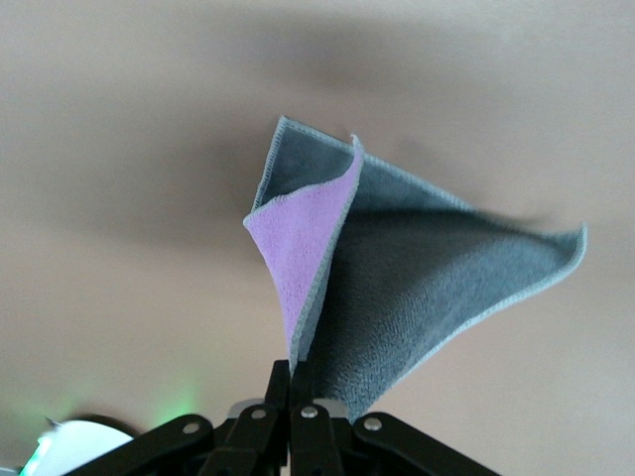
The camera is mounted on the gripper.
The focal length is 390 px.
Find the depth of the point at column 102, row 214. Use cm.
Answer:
About 35.2 cm.
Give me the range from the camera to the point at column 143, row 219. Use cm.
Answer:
It's roughly 34.8 cm from the lens.
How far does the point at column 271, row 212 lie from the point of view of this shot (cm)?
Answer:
27.8 cm, roughly.
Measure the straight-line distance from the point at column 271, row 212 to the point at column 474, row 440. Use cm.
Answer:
About 38.0 cm, straight-line.
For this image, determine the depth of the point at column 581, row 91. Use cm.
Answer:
Roughly 24.1 cm.
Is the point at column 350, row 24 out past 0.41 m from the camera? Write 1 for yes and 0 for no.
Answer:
0
